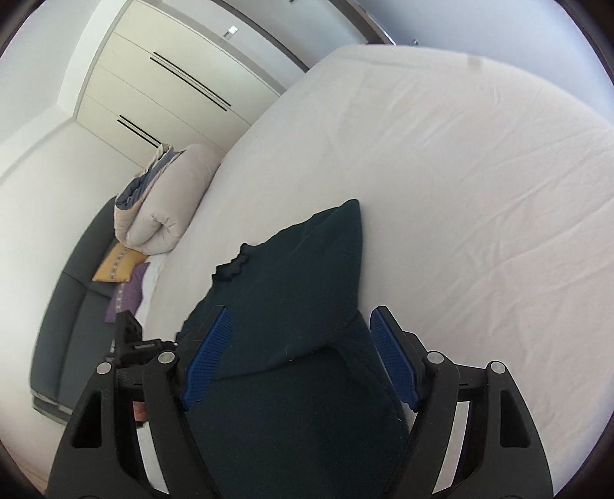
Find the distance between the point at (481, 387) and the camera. Approximately 5.8 cm
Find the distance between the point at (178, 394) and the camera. Approximately 6.0 cm
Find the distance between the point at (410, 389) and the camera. Approximately 6.8 cm
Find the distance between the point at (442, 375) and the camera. Approximately 6.4 cm
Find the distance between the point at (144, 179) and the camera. Approximately 107.0 cm
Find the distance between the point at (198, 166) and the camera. Approximately 118.3 cm
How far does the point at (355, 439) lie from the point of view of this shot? Approximately 15.7 cm
